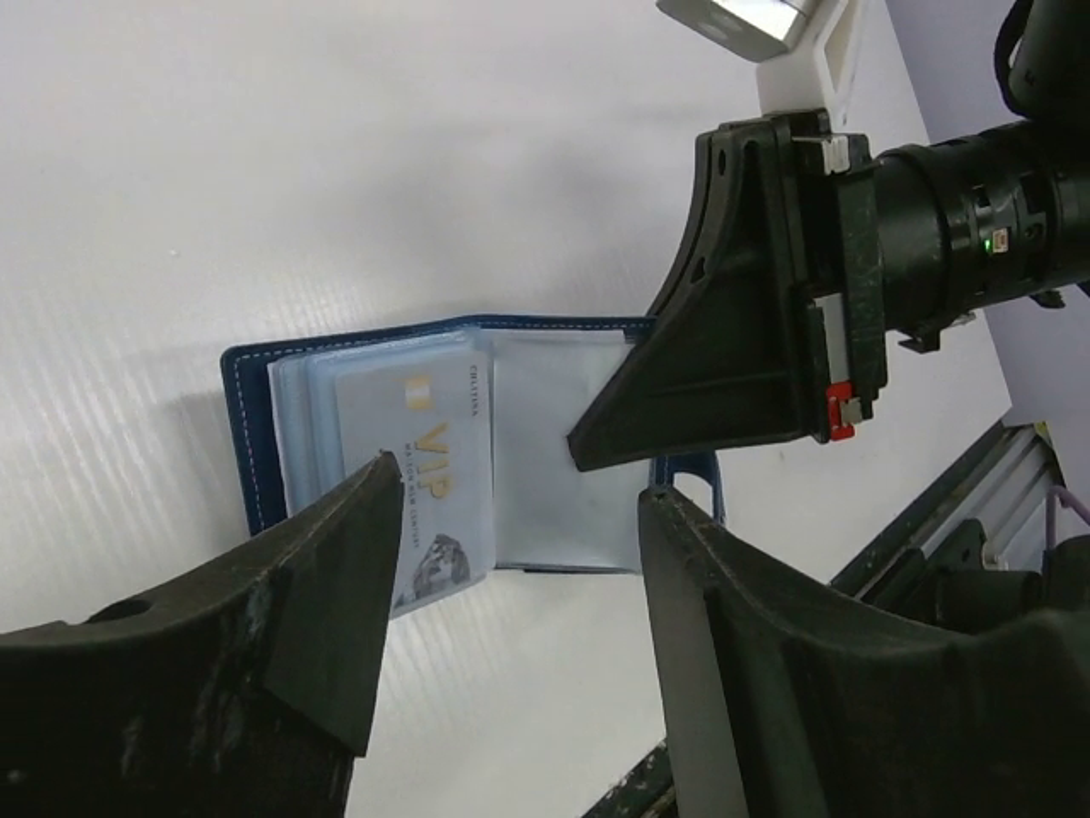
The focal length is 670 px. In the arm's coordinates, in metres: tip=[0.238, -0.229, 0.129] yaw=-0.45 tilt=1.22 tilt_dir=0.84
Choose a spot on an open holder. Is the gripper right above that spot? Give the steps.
Open holder: at (562, 409)
Going straight down, the gripper lands at: (342, 533)
Error right in the picture ≈ 0.056 m
Error up in the picture ≈ 0.043 m
Picture right, in the arm's axes = (cos(yaw), sin(yaw)) = (cos(-0.45), sin(-0.45)) = (0.900, -0.435)
Picture up, in the arm's axes = (-sin(yaw), cos(yaw)) = (0.435, 0.900)
Move = error right · picture right + error up · picture up = 0.056 · (0.900, -0.435) + 0.043 · (0.435, 0.900) = (0.069, 0.014) m
New position = tip + move = (0.238, -0.229) + (0.069, 0.014) = (0.307, -0.215) m
Length of the move = √(0.069² + 0.014²) = 0.070 m
Lined up (within 0.02 m)? 0.070 ≥ 0.02, so no
